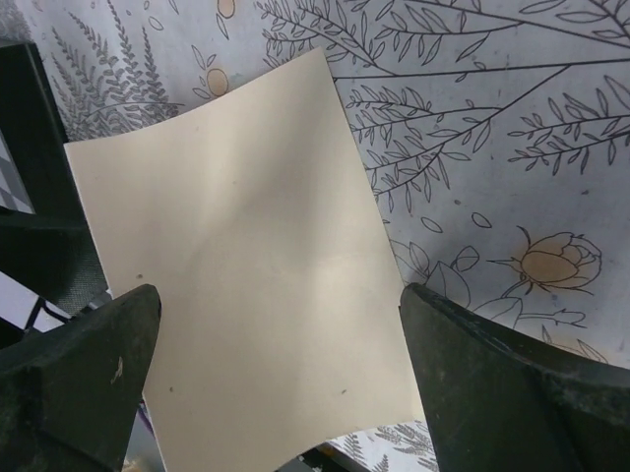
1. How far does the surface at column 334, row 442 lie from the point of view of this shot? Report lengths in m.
0.238
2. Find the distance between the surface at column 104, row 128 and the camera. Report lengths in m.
0.247
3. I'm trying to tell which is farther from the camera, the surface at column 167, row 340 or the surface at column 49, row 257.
surface at column 49, row 257
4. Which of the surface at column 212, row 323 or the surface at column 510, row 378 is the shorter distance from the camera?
surface at column 510, row 378
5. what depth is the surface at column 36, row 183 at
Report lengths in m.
0.286
